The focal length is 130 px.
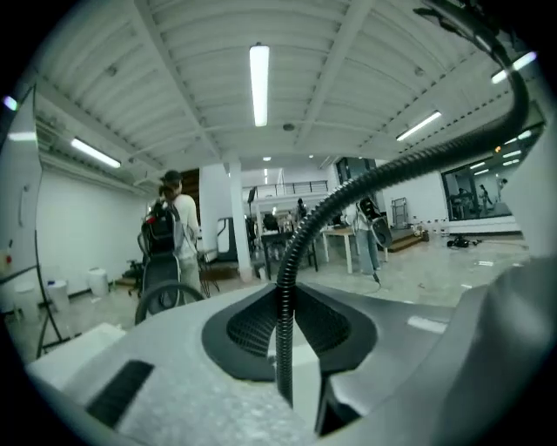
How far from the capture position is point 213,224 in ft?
9.838

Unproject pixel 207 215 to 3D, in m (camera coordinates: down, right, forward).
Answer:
(-0.123, -1.737, 2.853)

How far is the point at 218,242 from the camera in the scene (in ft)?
9.764

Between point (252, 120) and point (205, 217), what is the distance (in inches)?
89.46

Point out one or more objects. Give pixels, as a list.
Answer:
- hose (285, 287)

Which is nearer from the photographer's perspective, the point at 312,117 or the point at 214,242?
the point at 312,117

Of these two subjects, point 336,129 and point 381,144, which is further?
point 381,144

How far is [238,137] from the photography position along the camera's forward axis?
2396mm

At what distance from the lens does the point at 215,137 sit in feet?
7.346

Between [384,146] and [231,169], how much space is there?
171.48 inches

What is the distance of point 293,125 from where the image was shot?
183.6 centimetres

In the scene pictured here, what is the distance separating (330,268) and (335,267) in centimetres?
10.9

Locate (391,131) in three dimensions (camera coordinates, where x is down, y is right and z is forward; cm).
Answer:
(-216.6, 266.5, 227.7)

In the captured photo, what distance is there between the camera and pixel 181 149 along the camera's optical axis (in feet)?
7.476

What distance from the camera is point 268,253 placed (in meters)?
2.812

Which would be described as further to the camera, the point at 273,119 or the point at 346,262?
the point at 346,262

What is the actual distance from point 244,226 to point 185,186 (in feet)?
8.052

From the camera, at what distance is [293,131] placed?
2.457 meters
